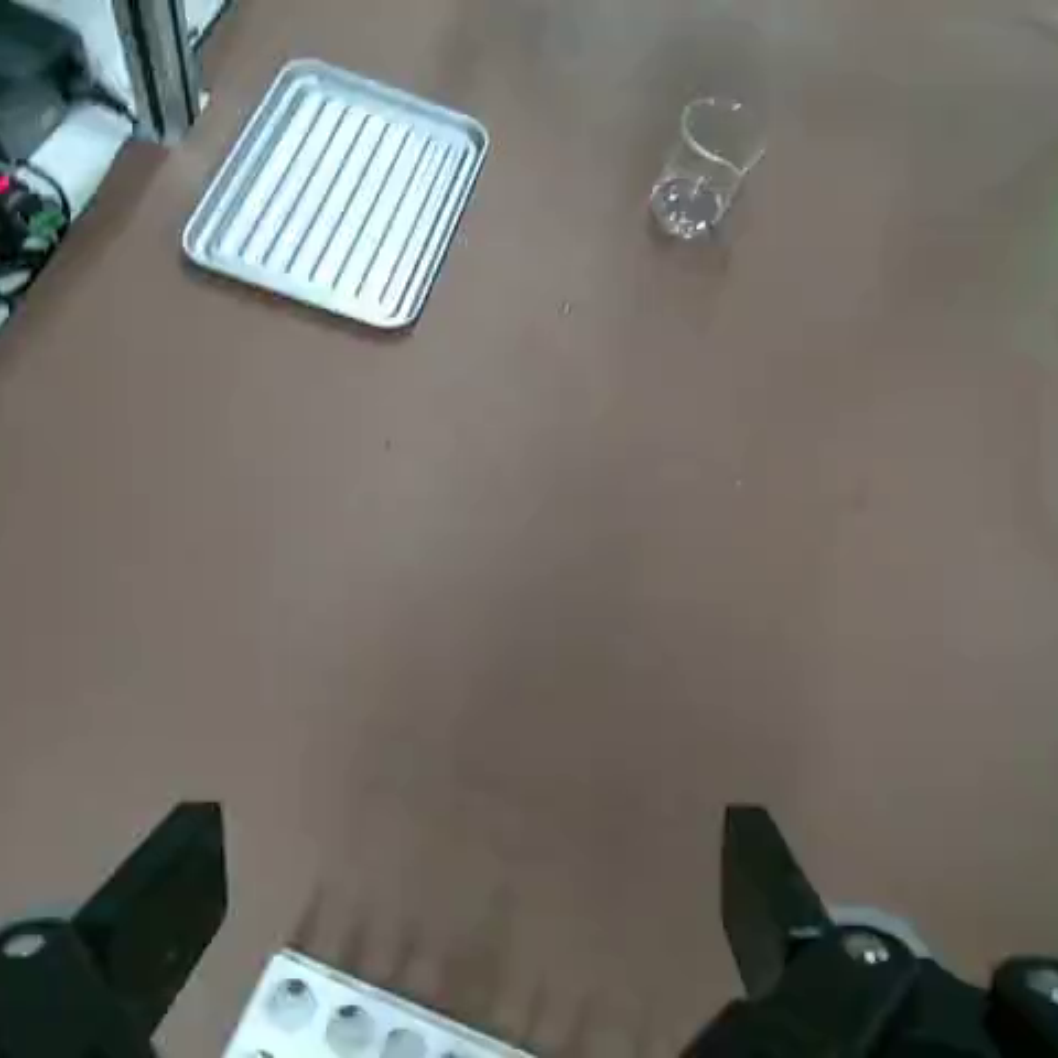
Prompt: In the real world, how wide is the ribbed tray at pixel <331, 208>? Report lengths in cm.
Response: 20.1 centimetres or so.

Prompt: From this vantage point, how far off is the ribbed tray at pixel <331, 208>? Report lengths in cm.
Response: The depth is 73.1 centimetres.

